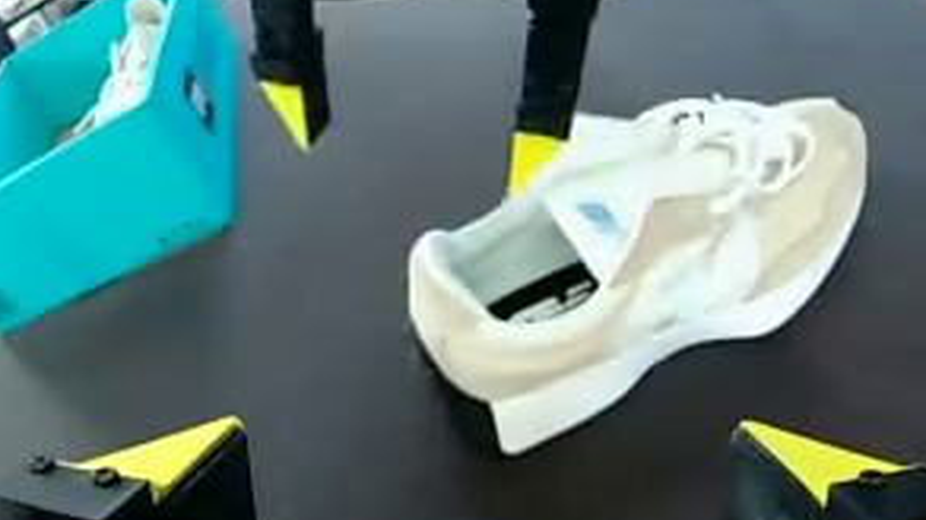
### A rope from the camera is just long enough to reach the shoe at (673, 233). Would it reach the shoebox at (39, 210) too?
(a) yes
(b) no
b

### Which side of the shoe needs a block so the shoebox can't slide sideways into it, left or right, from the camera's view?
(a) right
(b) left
b

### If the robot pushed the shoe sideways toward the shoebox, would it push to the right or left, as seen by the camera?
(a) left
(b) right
a

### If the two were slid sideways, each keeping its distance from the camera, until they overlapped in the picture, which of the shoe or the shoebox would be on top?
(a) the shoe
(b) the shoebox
a

